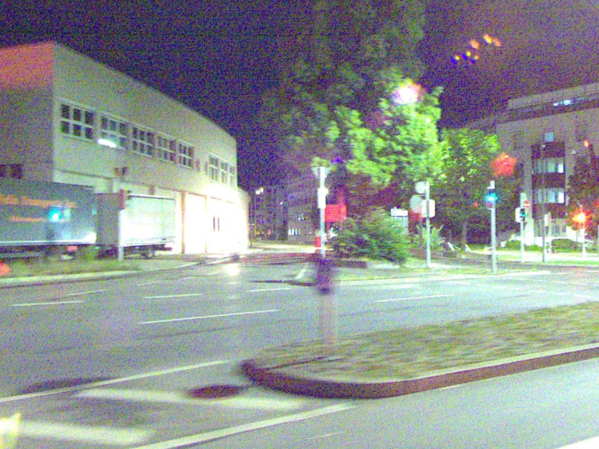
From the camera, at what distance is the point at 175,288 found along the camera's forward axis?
14364mm

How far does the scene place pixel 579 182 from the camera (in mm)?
68367

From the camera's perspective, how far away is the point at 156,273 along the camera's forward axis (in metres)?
19.8

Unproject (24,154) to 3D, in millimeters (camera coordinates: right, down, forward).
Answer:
(-15263, -3757, 31007)

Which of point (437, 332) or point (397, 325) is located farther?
point (397, 325)

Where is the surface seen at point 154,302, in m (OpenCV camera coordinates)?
(-2.92, 1.52, 11.45)

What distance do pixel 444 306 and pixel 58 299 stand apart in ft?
25.8

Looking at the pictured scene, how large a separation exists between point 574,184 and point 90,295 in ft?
218

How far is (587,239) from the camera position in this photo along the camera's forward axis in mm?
69188

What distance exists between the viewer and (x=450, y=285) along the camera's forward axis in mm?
17037

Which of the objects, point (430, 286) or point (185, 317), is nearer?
point (185, 317)

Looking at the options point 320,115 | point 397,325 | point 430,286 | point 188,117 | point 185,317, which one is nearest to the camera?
point 397,325

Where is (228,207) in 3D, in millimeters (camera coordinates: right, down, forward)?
(-7785, -1838, 62760)

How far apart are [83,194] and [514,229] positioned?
223 ft

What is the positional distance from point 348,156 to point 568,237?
53.0 meters

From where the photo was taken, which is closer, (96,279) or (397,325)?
(397,325)

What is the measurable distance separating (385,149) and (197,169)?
26294mm

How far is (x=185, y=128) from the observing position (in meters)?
47.3

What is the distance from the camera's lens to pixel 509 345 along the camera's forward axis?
23.4 ft

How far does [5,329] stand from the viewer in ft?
26.4

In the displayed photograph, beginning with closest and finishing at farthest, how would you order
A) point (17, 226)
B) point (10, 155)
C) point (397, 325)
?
point (397, 325) < point (17, 226) < point (10, 155)

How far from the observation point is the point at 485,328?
8.34 m

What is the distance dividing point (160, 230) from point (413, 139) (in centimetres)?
1654
